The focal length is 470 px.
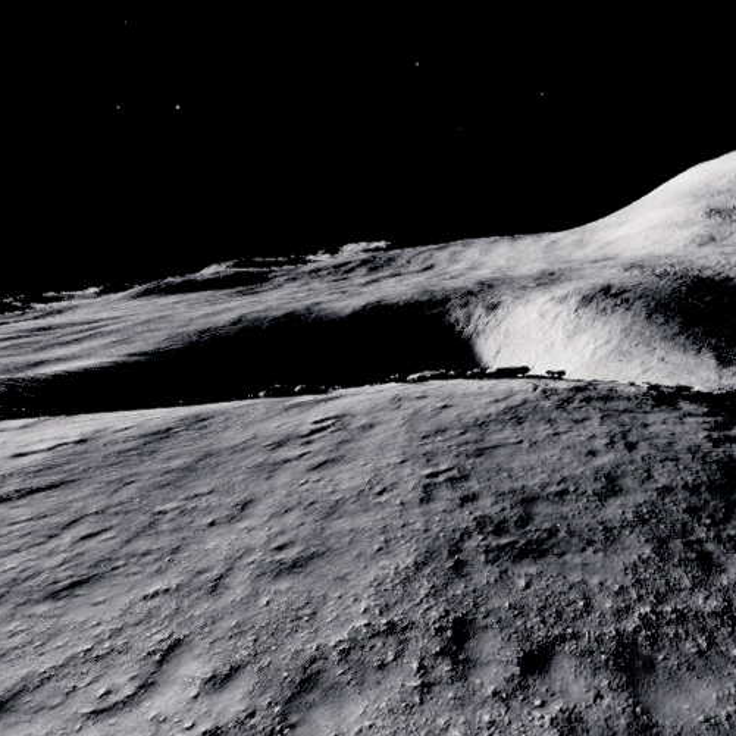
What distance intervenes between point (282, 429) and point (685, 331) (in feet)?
216

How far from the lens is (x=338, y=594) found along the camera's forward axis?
7.78 meters

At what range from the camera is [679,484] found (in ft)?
34.1

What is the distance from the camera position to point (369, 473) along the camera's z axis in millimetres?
11818

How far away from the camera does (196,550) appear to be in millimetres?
9448

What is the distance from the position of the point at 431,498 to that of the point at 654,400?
11338mm

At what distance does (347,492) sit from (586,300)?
78.1 meters

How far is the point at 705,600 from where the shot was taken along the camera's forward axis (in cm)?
716

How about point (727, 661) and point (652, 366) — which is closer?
point (727, 661)

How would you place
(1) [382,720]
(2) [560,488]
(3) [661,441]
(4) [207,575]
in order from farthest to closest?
1. (3) [661,441]
2. (2) [560,488]
3. (4) [207,575]
4. (1) [382,720]

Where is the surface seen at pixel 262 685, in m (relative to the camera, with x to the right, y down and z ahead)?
(-1.35, 4.04, 6.28)

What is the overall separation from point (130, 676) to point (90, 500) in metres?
6.90

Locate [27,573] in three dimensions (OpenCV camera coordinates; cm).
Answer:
(-657, 395, 939)

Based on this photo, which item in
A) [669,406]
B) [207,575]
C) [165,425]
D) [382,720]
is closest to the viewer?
[382,720]

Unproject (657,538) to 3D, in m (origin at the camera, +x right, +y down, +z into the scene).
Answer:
(5.22, 3.06, 8.65)

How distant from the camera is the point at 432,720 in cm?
562

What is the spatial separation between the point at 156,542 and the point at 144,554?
39cm

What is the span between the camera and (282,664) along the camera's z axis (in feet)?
21.5

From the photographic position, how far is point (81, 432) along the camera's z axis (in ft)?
60.9

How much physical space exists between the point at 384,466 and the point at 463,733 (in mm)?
6889

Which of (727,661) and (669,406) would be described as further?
(669,406)

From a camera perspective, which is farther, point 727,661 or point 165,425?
point 165,425

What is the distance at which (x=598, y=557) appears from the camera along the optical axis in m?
8.22
